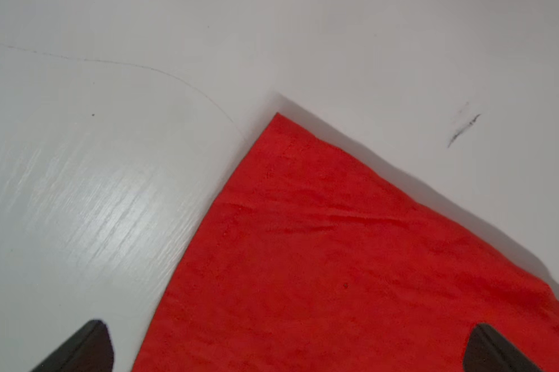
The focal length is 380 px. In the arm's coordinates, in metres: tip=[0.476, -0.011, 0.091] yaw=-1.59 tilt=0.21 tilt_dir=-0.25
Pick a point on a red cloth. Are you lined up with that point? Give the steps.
Red cloth: at (328, 296)
Spot straight below the gripper: (270, 201)
Gap right in the image ≈ 0.028 m
Gap up in the image ≈ -0.049 m
Image right, in the arm's axes = (cos(yaw), sin(yaw)) = (cos(-1.59), sin(-1.59)) = (-0.019, -1.000)
Image up, in the arm's axes = (-sin(yaw), cos(yaw)) = (1.000, -0.019)
Move = gap right × image right + gap up × image up = 0.028 × (-0.019, -1.000) + (-0.049) × (1.000, -0.019) = (-0.050, -0.027) m
New position = tip + move = (0.476, -0.011) + (-0.050, -0.027) = (0.426, -0.038) m
Length of the move = √((-0.050)² + (-0.027)²) = 0.057 m
Lined up (within 0.02 m)? 0.057 ≥ 0.02, so no
